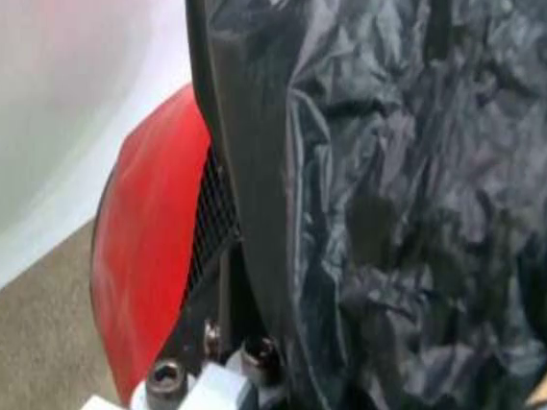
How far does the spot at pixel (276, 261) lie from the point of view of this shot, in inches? 3.3 in
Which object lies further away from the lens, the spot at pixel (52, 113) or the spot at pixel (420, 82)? The spot at pixel (52, 113)
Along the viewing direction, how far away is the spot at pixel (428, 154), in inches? 3.1 in
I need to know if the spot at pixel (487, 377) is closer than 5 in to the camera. Yes
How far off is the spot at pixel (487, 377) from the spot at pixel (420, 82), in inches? 1.4 in
